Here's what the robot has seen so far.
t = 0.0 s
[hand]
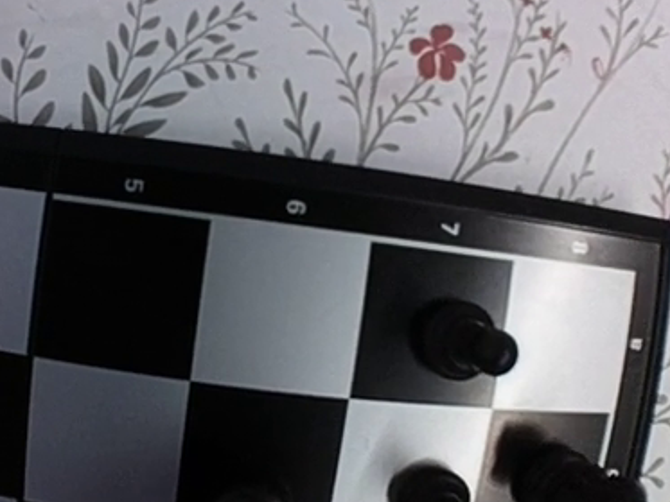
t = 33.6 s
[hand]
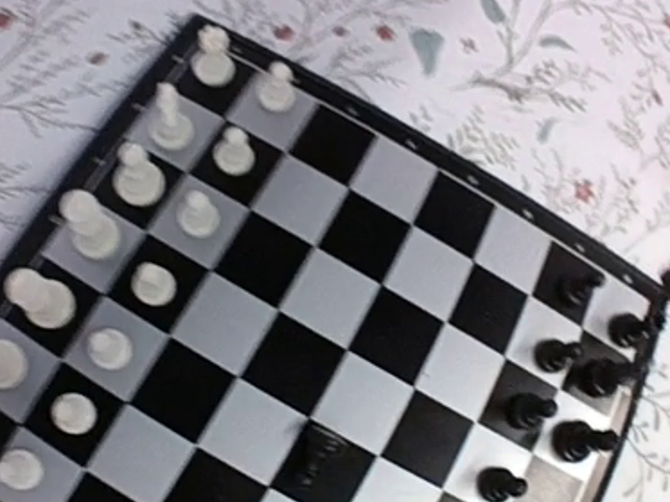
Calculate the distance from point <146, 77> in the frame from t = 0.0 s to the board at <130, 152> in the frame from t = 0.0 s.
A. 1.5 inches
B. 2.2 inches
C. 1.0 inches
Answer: C
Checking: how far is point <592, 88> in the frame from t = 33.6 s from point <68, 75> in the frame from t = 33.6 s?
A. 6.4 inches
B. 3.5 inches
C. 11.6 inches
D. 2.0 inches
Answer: C
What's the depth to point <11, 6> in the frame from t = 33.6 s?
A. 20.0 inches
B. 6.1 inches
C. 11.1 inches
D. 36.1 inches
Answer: C
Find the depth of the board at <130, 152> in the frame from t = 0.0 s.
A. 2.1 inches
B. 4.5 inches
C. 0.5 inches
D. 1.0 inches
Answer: B
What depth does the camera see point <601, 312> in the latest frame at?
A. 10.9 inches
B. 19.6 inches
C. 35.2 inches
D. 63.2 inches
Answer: A
